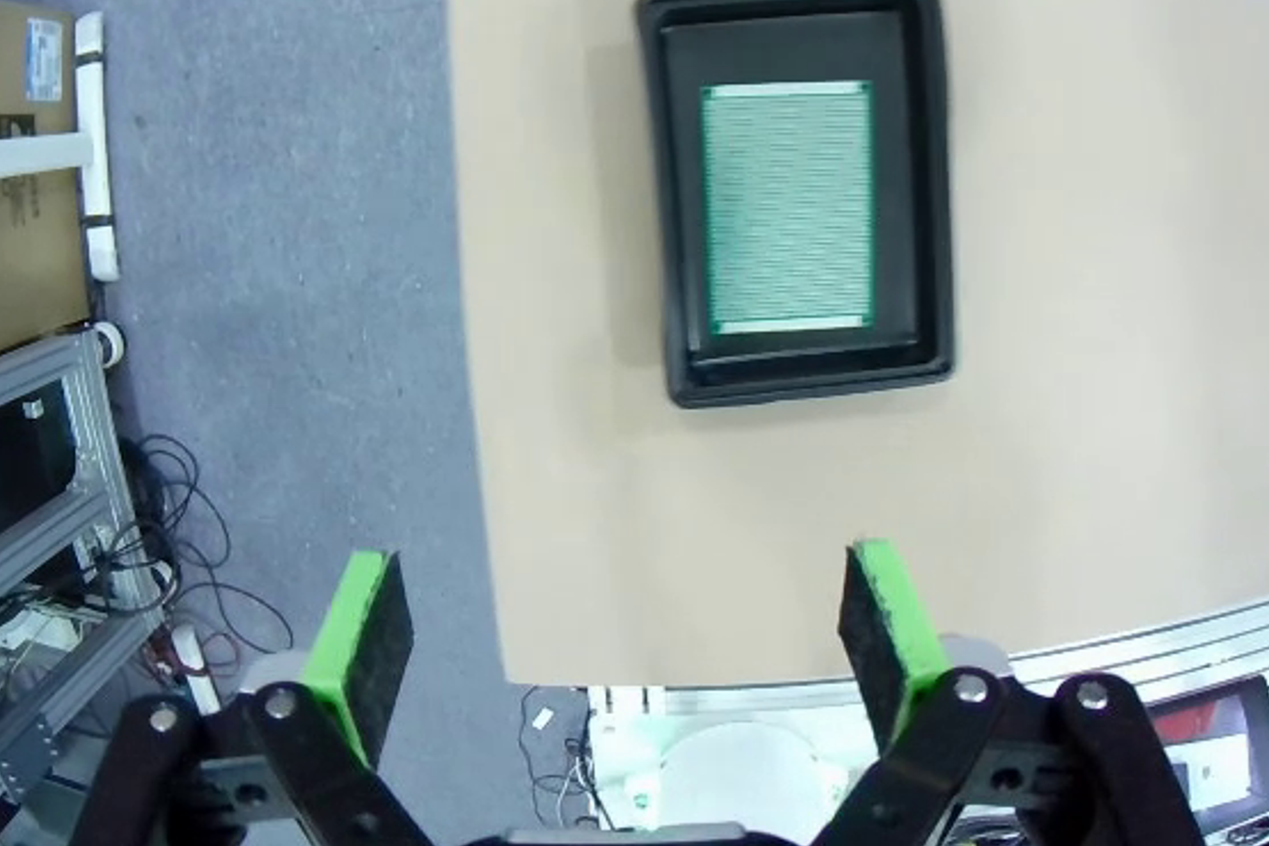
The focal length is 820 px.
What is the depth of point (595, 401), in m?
0.415
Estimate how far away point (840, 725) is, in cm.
60.1
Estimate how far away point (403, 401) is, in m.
1.363
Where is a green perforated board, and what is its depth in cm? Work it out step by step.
Position in the image: (789, 145)
Edge pixels: (786, 82), (793, 329)
Size in pixels = sqrt((793 - 786)**2 + (329 - 82)**2) = 247 px
Actual size ~ 12.0 cm
Distance from the camera = focal length * actual size / size in pixels = 820 * 12.0 / 247 = 39.8 cm
